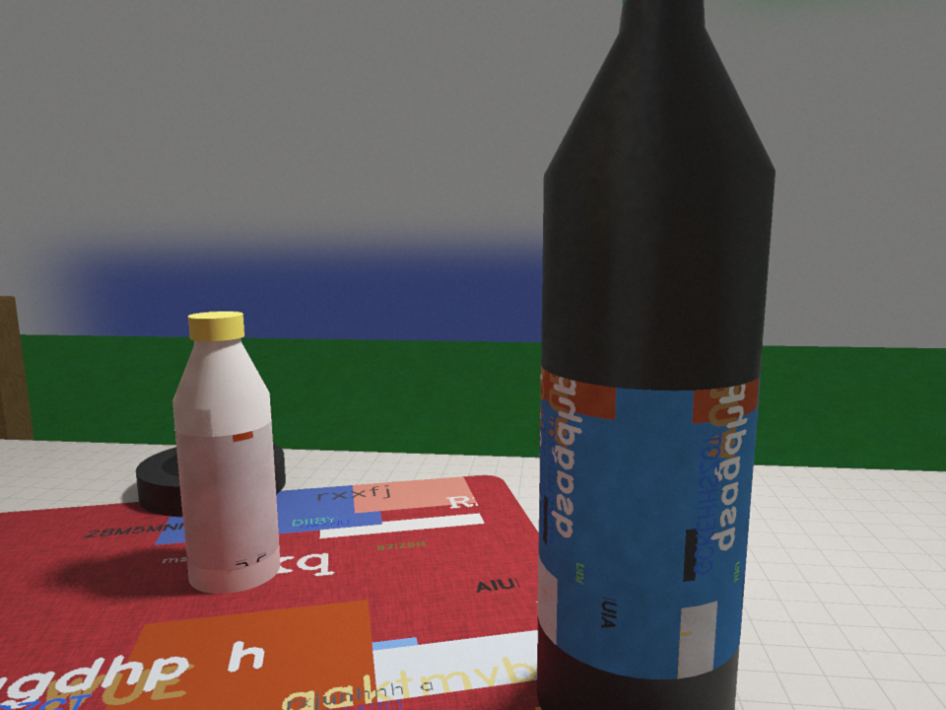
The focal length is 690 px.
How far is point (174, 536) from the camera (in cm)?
48.0
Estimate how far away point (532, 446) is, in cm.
258.4
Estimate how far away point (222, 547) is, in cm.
40.1
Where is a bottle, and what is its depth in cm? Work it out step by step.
Position in the image: (226, 461)
Edges: (215, 311), (234, 592)
Size in pixels = √((234 − 215)² + (592 − 311)²) = 282 px
Real size ≈ 16.5 cm
Distance from the camera = focal length × real size / size in pixels = 690 × 16.5 / 282 = 40.4 cm
